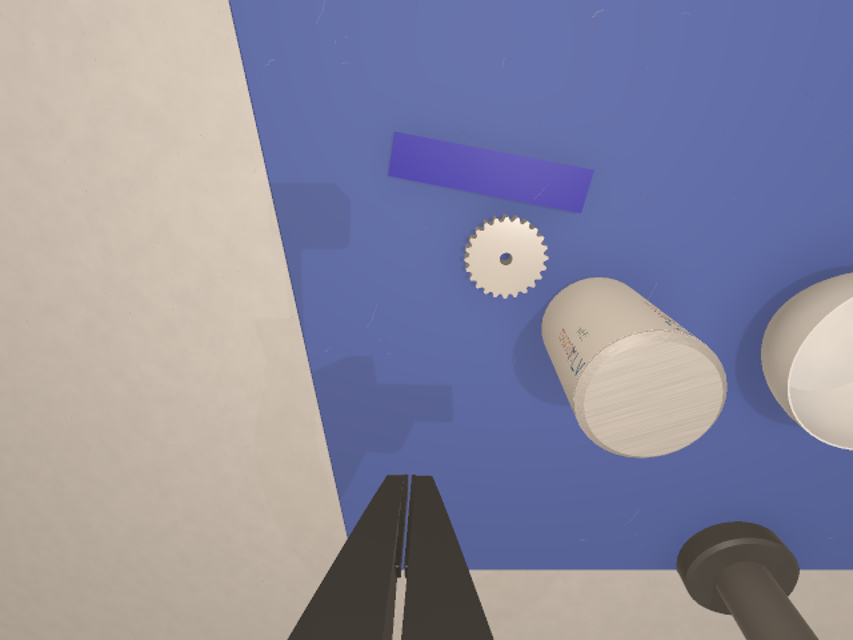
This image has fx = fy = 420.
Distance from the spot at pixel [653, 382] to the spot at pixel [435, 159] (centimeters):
19
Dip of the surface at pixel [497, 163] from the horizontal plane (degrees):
0
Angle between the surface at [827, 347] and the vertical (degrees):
90
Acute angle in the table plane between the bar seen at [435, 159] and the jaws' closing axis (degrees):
10
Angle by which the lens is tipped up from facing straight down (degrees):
21
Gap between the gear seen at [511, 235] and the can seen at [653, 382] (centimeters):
2
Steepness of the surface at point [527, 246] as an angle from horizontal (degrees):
0
